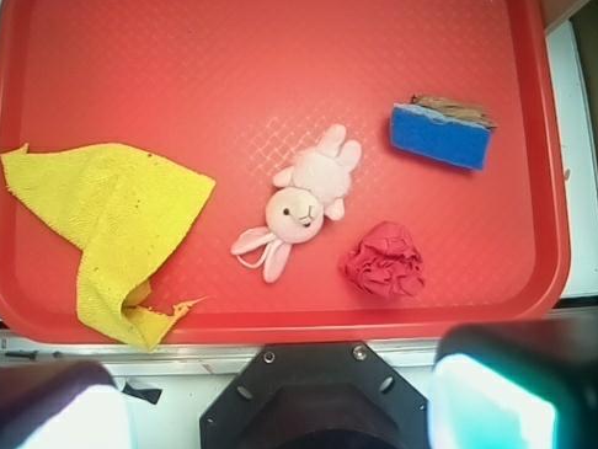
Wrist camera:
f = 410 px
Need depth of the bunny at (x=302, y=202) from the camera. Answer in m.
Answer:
Somewhere near 0.251 m.
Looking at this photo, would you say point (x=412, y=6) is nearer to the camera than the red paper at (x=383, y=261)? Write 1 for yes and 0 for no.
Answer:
0
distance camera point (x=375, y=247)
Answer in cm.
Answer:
25.8 cm.
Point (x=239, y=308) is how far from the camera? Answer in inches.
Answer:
Depth: 11.0 in.
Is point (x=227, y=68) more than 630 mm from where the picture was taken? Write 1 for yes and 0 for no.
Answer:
0
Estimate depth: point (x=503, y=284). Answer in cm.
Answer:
Close to 29.2 cm.
